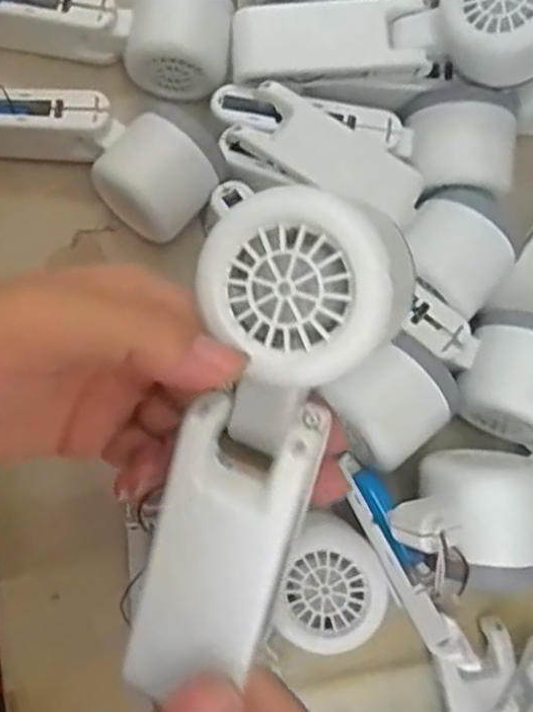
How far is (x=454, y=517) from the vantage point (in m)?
0.344

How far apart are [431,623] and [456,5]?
290 mm

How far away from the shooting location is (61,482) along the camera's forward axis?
1.227 feet

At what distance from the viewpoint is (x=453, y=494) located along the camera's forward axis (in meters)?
0.350

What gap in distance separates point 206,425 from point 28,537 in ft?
0.691

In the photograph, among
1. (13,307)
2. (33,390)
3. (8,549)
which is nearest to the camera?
(13,307)

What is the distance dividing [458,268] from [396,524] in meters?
0.135

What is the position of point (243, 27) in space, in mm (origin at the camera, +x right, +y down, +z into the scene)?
(-14, -180, 378)

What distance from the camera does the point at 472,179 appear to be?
0.389 meters

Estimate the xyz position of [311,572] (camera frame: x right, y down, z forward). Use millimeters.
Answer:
(18, 100, 340)

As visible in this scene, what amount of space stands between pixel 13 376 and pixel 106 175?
0.625ft

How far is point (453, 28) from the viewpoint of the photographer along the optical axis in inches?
14.13

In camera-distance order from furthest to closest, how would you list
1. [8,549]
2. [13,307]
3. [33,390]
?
[8,549] > [33,390] > [13,307]

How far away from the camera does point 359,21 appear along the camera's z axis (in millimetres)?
376

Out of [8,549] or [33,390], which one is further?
[8,549]

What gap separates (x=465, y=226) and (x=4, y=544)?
0.968 feet

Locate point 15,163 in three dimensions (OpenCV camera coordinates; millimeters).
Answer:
(-148, -113, 391)

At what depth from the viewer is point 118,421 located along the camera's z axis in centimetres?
26.4

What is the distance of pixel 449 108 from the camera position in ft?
1.276

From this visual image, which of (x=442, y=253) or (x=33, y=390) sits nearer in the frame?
(x=33, y=390)

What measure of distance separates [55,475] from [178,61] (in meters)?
0.237

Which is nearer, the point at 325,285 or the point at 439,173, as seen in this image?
the point at 325,285

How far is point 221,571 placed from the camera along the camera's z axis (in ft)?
0.676
